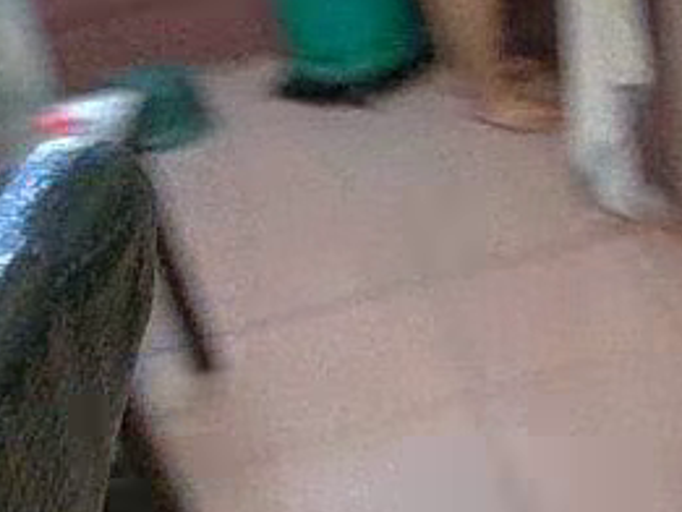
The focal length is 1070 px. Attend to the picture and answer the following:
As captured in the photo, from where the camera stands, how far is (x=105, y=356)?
0.09m

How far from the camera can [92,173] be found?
9.4 centimetres

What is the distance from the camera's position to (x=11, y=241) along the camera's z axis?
80 mm

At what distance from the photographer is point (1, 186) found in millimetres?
94

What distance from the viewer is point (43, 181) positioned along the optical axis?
0.09m

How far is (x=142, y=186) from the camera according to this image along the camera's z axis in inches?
3.88

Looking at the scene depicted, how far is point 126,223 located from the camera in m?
0.09
